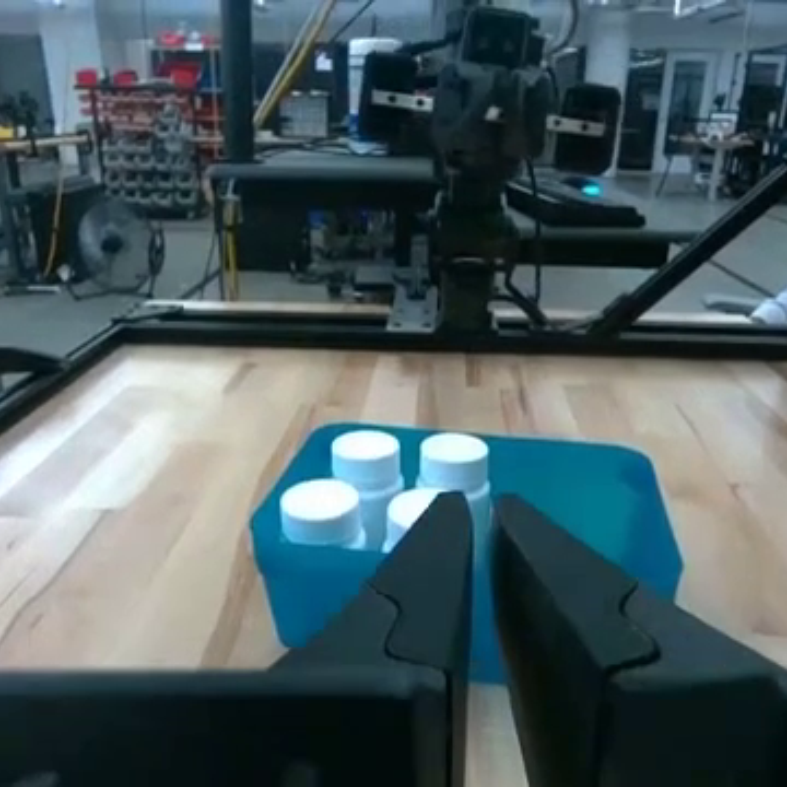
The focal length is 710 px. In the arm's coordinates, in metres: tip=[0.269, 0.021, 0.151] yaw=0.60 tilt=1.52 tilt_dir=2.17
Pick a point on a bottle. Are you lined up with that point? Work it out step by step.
Bottle: pixel (320, 523)
Spot straight below the gripper: below the picture
Error right in the picture ≈ -0.051 m
Error up in the picture ≈ 0.180 m
Picture right, in the arm's axes = (cos(yaw), sin(yaw)) = (cos(0.60), sin(0.60)) = (0.825, 0.565)
Picture up, in the arm's axes = (-sin(yaw), cos(yaw)) = (-0.565, 0.825)
Move = error right × picture right + error up × picture up = -0.051 × (0.825, 0.565) + 0.180 × (-0.565, 0.825) = (-0.144, 0.120) m
Goal = tip + move = (0.269, 0.021) + (-0.144, 0.120) = (0.125, 0.141) m
Distance to move = √((-0.144)² + 0.120²) = 0.187 m
Lined up (within 0.02 m)? 0.187 ≥ 0.02, so no
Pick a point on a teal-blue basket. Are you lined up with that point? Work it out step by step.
Teal-blue basket: pixel (589, 482)
Spot straight below the gripper: below the picture
Error right in the picture ≈ 0.092 m
Error up in the picture ≈ 0.263 m
Picture right, in the arm's axes = (cos(yaw), sin(yaw)) = (cos(0.60), sin(0.60)) = (0.825, 0.565)
Picture up, in the arm's axes = (-sin(yaw), cos(yaw)) = (-0.565, 0.825)
Move = error right × picture right + error up × picture up = 0.092 × (0.825, 0.565) + 0.263 × (-0.565, 0.825) = (-0.073, 0.269) m
Goal = tip + move = (0.269, 0.021) + (-0.073, 0.269) = (0.196, 0.290) m
Distance to move = √((-0.073)² + 0.269²) = 0.279 m
Lined up (within 0.02 m)? 0.279 ≥ 0.02, so no
